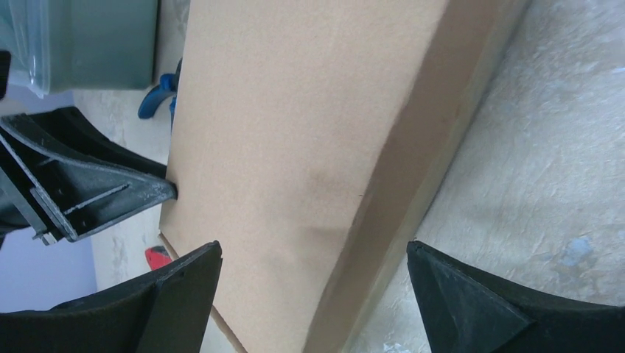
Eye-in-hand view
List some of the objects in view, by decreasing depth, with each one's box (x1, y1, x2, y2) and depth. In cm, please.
blue-handled tool: [138, 60, 182, 121], 34.3 cm
green plastic container: [0, 0, 158, 96], 31.0 cm

